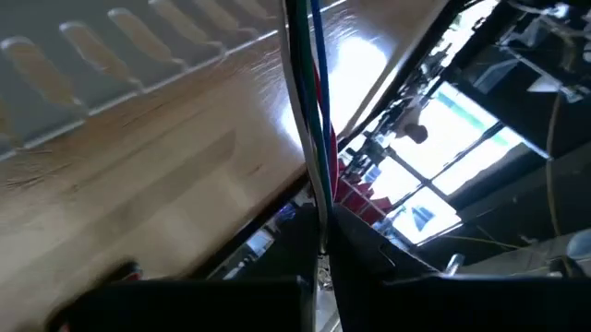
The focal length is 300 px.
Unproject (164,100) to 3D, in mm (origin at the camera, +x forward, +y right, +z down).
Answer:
(154, -68, -34)

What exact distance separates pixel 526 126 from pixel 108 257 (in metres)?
3.844

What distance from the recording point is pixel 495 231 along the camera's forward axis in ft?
12.570

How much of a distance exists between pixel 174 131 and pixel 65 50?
0.082 meters

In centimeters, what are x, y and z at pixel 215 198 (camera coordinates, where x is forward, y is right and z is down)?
(31.4, -8.4, 3.3)

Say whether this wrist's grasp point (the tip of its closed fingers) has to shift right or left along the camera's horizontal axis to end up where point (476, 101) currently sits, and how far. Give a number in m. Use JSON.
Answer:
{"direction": "right", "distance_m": 1.933}

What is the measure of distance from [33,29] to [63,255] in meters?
0.145

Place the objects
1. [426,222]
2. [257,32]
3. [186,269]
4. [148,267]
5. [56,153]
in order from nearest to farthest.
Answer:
[56,153] → [257,32] → [148,267] → [186,269] → [426,222]

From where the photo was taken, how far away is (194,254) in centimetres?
40.6

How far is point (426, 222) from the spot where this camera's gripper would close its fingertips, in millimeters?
4557

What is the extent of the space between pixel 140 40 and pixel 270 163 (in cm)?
26.7

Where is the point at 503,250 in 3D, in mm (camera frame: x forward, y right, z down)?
(3877, 2727, 1094)

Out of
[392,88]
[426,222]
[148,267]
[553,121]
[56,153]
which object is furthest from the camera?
[426,222]

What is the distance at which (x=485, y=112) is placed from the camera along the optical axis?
3.243m

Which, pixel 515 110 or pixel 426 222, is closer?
pixel 515 110

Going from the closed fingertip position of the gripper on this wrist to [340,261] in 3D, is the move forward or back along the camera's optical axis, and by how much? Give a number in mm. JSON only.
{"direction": "back", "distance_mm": 29}

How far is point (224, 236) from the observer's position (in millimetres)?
467

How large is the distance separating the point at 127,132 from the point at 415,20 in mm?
434

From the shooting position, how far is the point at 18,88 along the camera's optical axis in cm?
9.7

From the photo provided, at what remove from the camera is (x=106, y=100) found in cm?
12.7

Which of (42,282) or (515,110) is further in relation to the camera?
(515,110)

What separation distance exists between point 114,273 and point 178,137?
0.151 meters

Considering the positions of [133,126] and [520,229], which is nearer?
[133,126]

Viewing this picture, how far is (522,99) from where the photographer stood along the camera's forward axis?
116.82 inches

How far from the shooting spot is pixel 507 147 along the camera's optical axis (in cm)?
333.3

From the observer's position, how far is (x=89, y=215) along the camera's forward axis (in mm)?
171

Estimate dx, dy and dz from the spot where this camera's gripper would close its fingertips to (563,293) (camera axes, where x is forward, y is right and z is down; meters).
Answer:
(-0.075, 0.020, -0.004)
